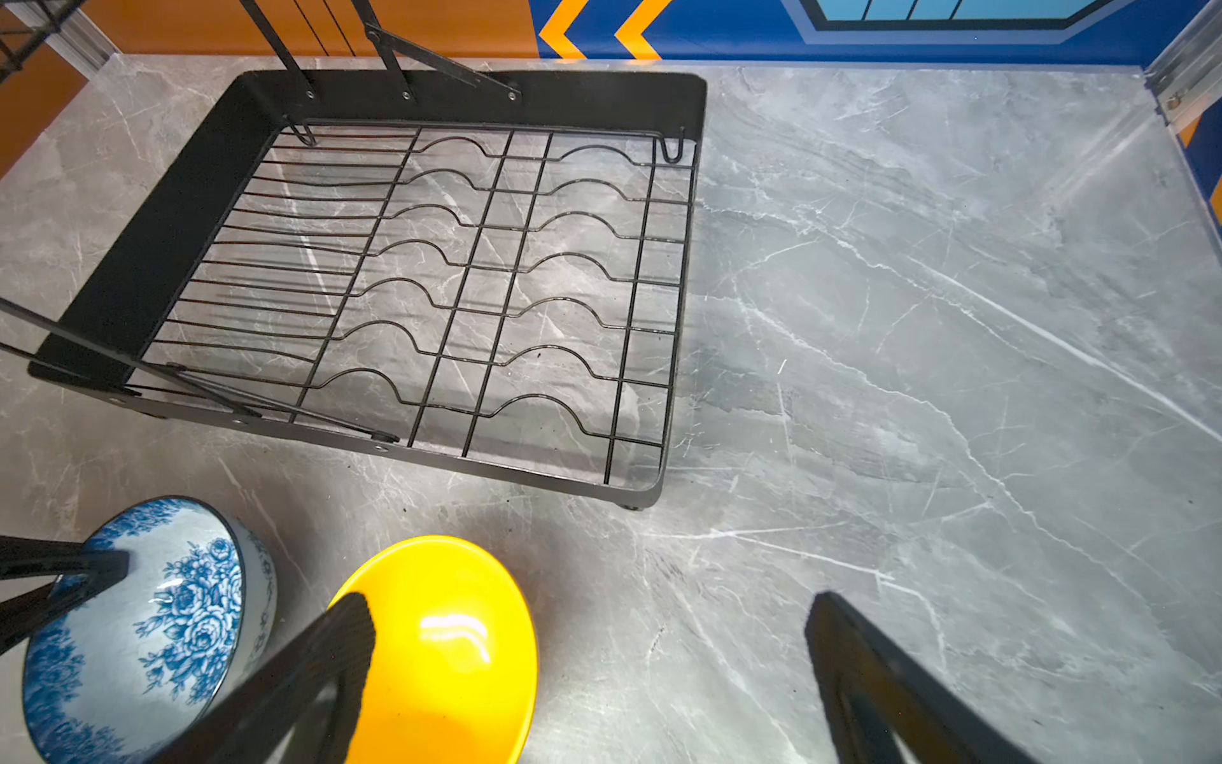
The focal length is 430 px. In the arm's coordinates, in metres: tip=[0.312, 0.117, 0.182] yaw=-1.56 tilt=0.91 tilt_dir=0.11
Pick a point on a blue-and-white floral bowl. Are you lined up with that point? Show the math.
Blue-and-white floral bowl: at (129, 666)
Going straight down, the gripper lands at: (629, 594)
Error right in the picture: about -0.278 m
Error up in the picture: about -0.033 m
Picture right, in the arm's axes = (cos(yaw), sin(yaw)) = (cos(-1.56), sin(-1.56)) = (0.011, -1.000)
Picture up, in the arm's axes = (-sin(yaw), cos(yaw)) = (1.000, 0.011)
Move = error right * picture right + error up * picture up = -0.278 * (0.011, -1.000) + (-0.033) * (1.000, 0.011) = (-0.036, 0.278) m
New position = tip + move = (0.312, 0.117) + (-0.036, 0.278) = (0.276, 0.395) m
Distance to move = sqrt((-0.036)^2 + 0.278^2) = 0.280 m
Lined up (within 0.02 m)? 0.280 >= 0.02, so no
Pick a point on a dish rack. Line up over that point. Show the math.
Dish rack: at (405, 184)
Going straight down, the gripper lands at: (629, 594)
Error right in the picture: about -0.187 m
Error up in the picture: about 0.309 m
Picture right, in the arm's axes = (cos(yaw), sin(yaw)) = (cos(-1.56), sin(-1.56)) = (0.011, -1.000)
Picture up, in the arm's axes = (-sin(yaw), cos(yaw)) = (1.000, 0.011)
Move = error right * picture right + error up * picture up = -0.187 * (0.011, -1.000) + 0.309 * (1.000, 0.011) = (0.307, 0.190) m
New position = tip + move = (0.312, 0.117) + (0.307, 0.190) = (0.619, 0.307) m
Distance to move = sqrt(0.307^2 + 0.190^2) = 0.361 m
Lined up already (within 0.02 m)? 0.361 >= 0.02, so no
